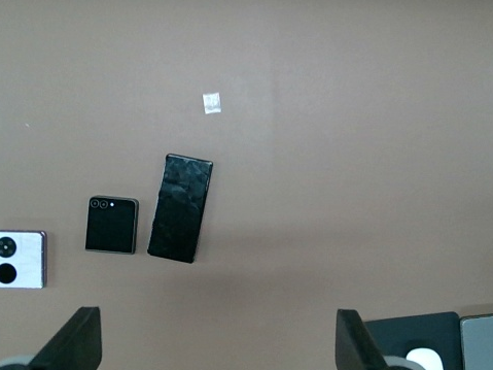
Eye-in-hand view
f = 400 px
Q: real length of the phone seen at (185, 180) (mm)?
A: 157
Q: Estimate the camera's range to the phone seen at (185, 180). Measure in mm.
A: 603
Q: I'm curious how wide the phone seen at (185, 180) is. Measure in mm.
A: 72
